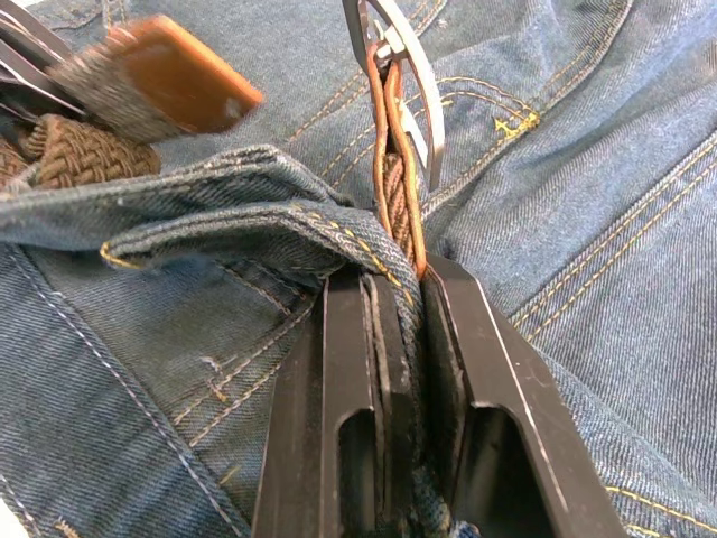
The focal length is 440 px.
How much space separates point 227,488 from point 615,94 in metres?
0.194

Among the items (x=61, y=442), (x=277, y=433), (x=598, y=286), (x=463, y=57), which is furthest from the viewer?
(x=463, y=57)

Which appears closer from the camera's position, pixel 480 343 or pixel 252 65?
pixel 480 343

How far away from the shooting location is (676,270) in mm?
150

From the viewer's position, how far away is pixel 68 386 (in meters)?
0.111

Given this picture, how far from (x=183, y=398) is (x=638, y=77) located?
0.681 feet

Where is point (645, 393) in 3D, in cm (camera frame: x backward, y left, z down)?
(-12.8, -8.5, 3.7)

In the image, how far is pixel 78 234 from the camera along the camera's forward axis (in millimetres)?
93

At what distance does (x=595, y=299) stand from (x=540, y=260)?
0.84 inches

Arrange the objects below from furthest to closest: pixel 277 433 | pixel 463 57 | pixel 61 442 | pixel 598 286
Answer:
pixel 463 57 > pixel 598 286 > pixel 61 442 > pixel 277 433

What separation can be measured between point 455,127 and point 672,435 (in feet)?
0.401

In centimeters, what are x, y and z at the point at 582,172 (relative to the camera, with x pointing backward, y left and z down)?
(-15.9, -8.2, -3.5)

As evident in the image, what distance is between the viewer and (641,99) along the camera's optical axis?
0.612 feet

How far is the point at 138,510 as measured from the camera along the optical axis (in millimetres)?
96

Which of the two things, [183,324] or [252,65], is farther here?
[252,65]

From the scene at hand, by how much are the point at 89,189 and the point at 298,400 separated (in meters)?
0.059

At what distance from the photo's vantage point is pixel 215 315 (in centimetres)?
12.2

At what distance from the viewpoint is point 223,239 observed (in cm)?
9.0

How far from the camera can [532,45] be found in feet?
0.637

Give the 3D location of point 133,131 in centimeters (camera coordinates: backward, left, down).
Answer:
(-12.7, 6.4, -3.9)

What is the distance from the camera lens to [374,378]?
6.1 cm

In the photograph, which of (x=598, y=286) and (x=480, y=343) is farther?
(x=598, y=286)

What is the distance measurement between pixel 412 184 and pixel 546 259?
0.075 metres
